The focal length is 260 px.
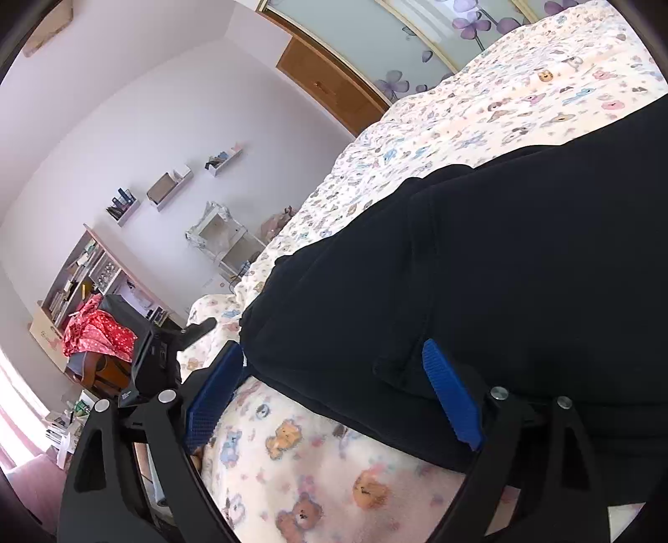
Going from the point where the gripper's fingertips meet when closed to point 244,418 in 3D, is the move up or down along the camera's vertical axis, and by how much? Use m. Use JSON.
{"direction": "down", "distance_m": 0.115}

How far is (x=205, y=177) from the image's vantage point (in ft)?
7.105

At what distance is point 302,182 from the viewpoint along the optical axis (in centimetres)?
269.3

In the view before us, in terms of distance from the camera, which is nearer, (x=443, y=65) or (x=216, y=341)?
(x=216, y=341)

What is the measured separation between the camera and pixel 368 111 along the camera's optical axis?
2510 millimetres

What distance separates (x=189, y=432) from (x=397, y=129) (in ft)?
2.682

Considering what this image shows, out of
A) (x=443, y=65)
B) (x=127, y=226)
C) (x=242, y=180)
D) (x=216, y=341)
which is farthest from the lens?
(x=242, y=180)

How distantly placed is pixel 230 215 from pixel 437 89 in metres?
1.871

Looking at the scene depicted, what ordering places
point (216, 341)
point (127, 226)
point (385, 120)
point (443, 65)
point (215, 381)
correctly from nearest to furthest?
point (215, 381) < point (216, 341) < point (385, 120) < point (443, 65) < point (127, 226)

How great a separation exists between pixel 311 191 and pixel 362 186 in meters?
2.331

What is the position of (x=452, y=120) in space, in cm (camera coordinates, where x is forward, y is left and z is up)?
(38.3, -22.1, 28.4)

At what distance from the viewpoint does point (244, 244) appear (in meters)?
2.145

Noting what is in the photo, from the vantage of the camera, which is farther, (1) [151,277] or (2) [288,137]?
(2) [288,137]

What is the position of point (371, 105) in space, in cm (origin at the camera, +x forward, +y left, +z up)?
(212.9, -36.8, 163.7)

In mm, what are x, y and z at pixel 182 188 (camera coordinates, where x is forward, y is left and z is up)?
(2044, 1438, 793)

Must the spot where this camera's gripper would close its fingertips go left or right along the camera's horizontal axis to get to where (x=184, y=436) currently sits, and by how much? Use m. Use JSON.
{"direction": "left", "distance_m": 0.045}

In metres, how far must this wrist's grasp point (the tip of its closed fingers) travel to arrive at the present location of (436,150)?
0.349

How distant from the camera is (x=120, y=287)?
1681 millimetres

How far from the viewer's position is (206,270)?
2.120 m

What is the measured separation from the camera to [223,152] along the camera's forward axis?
2.263 meters

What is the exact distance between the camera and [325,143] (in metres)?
2.913

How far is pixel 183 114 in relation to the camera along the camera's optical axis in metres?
2.031

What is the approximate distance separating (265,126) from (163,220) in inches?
60.05

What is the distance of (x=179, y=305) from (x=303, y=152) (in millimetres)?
2099

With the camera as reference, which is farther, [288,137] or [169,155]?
[288,137]

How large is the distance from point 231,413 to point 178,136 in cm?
277.8

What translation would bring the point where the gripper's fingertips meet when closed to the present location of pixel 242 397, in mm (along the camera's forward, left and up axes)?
(135, 109, -110)
